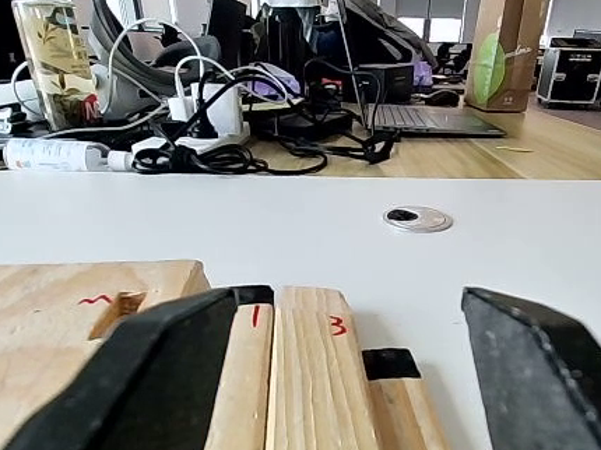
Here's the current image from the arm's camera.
Is the spot at 236,338 less than 10 cm out from the lens? True or false? false
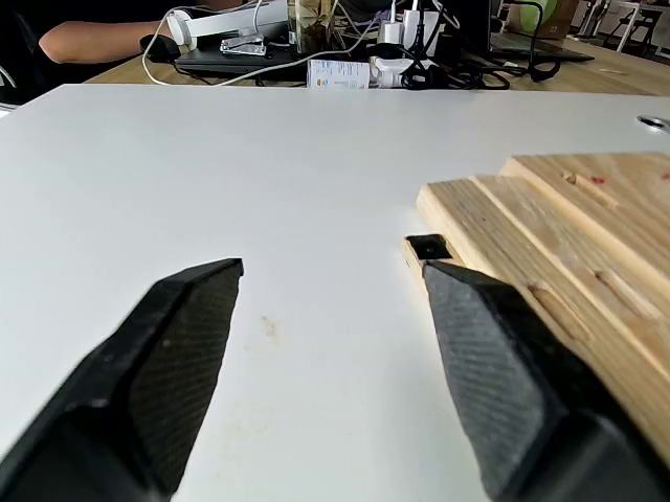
Is the spot at 370,484 less than 20 cm out from the lens? True or false? true
